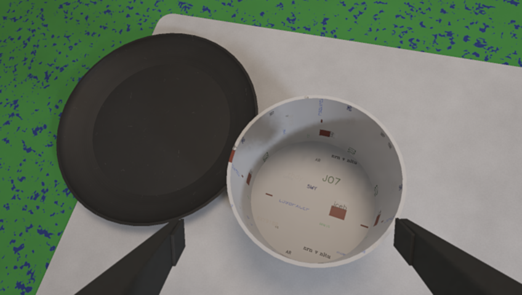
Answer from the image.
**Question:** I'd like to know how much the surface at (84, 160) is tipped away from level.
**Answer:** 20 degrees

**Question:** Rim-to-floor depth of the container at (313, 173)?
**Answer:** 7.0 centimeters

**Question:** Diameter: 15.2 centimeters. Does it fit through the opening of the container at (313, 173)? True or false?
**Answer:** false

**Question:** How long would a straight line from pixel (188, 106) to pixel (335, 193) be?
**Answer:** 14.0 centimeters

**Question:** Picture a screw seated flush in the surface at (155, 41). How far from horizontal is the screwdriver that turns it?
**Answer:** 57 degrees

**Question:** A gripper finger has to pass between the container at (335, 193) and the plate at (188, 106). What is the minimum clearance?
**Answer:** 0.7 centimeters

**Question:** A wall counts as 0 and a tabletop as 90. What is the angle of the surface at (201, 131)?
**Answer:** 90 degrees

